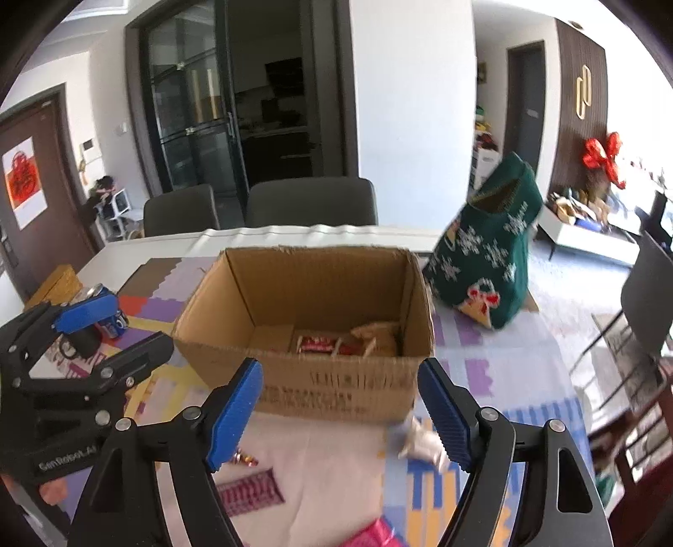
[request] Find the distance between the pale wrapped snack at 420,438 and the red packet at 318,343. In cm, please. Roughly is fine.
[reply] 19 centimeters
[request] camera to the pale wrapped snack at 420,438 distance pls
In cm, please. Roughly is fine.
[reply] 24 centimeters
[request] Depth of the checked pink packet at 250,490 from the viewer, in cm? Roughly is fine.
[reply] 21 centimeters
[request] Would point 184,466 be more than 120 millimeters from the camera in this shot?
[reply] no
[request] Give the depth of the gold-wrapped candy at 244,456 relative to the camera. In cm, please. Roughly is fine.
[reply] 24 centimeters
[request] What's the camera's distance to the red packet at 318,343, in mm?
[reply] 359 millimeters
